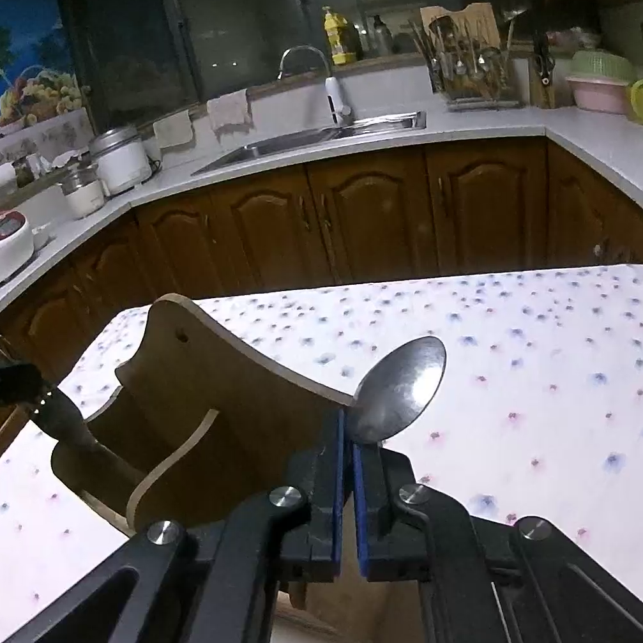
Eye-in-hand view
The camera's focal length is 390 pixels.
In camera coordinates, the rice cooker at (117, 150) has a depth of 1.40 meters.
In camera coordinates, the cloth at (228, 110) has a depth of 1.54 meters.
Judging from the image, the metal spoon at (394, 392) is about 0.04 meters long.
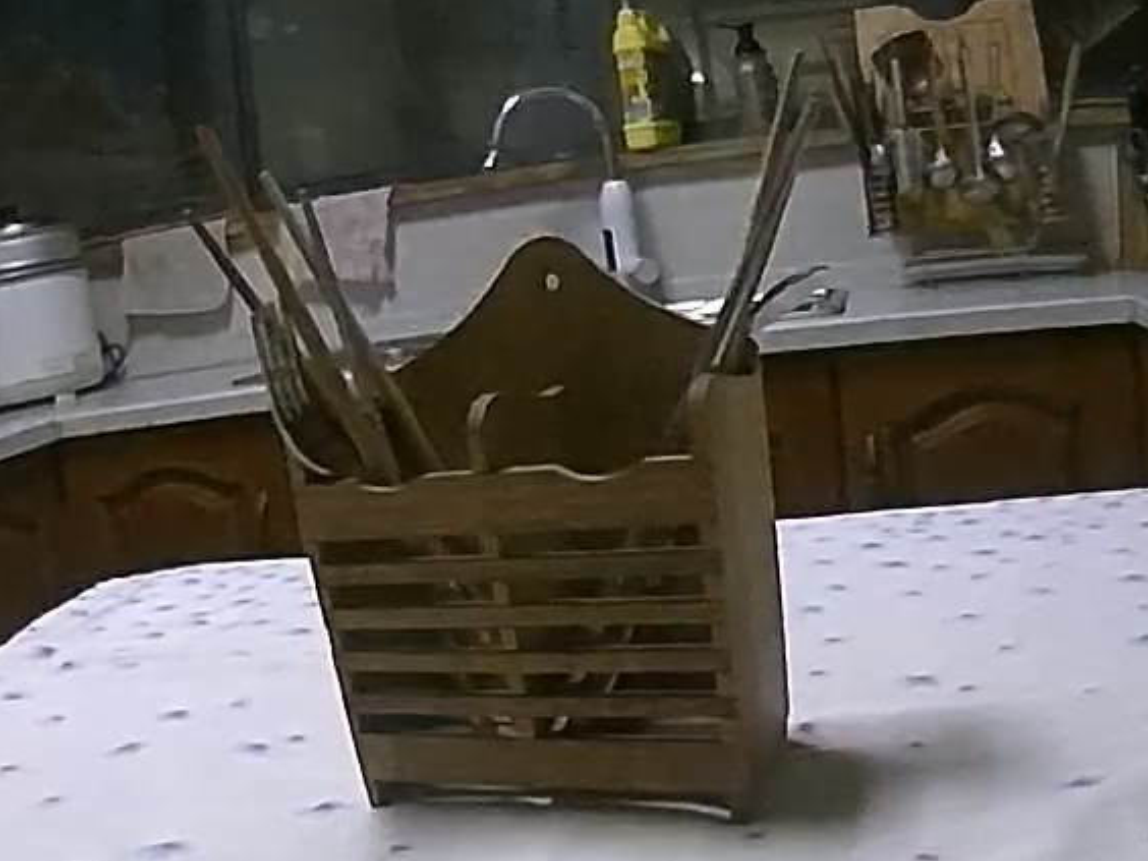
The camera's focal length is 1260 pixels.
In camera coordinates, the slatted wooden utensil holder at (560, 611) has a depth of 0.39 meters.
